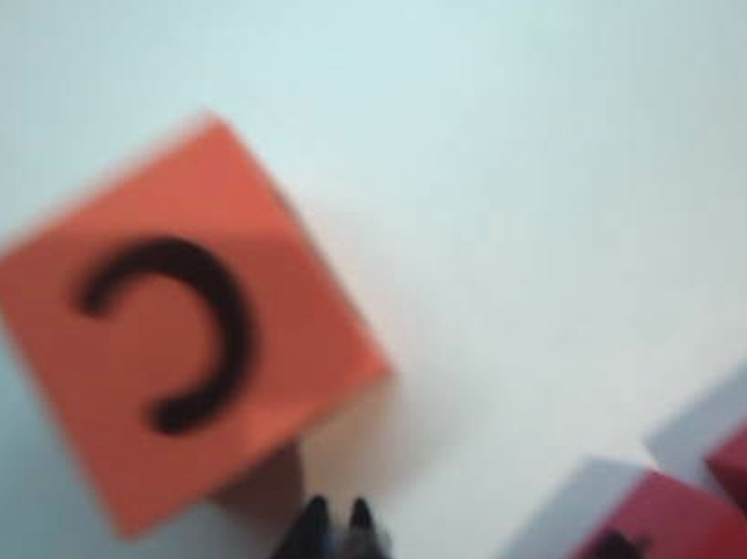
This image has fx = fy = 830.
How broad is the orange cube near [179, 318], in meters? I'd put it at 0.048 m.
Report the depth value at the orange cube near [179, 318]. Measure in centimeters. Its depth is about 13.2 cm.
